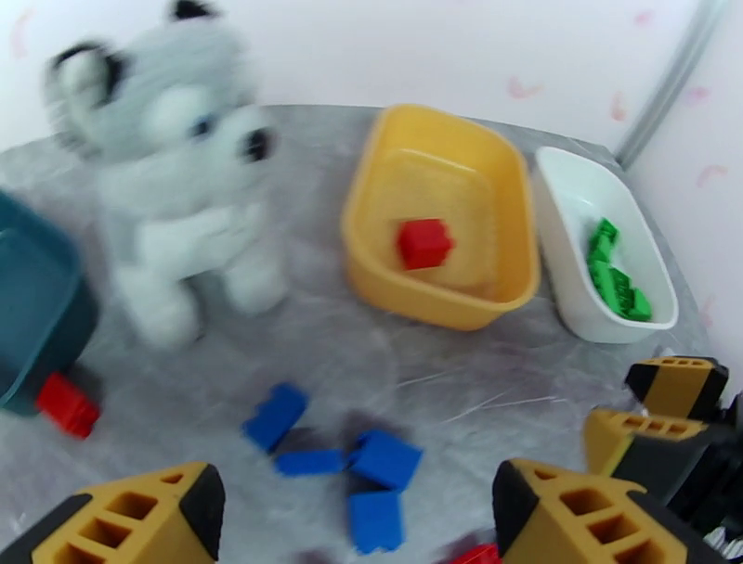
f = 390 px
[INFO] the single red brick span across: 2 in
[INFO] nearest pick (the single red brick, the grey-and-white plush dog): The grey-and-white plush dog
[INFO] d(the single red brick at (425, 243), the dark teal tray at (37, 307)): 14 in
